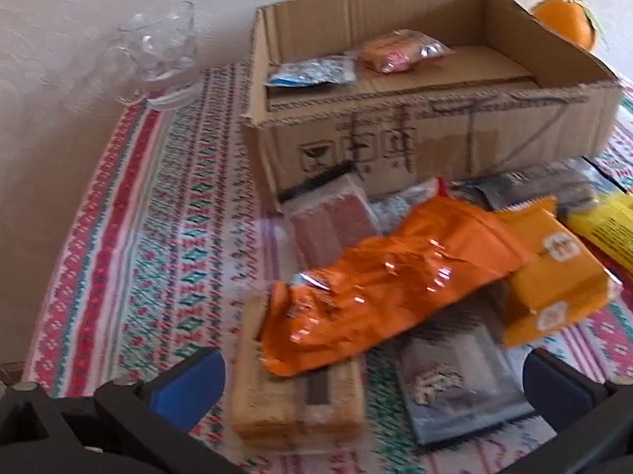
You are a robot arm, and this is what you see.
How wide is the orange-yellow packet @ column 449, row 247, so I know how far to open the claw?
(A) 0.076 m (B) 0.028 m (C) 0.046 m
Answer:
(C) 0.046 m
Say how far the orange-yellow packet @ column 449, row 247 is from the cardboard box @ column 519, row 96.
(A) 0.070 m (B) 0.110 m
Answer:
(B) 0.110 m
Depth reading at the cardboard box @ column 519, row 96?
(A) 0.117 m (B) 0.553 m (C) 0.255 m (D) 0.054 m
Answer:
(C) 0.255 m
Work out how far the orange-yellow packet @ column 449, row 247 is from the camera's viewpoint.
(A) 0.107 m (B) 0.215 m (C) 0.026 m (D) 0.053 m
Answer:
(B) 0.215 m
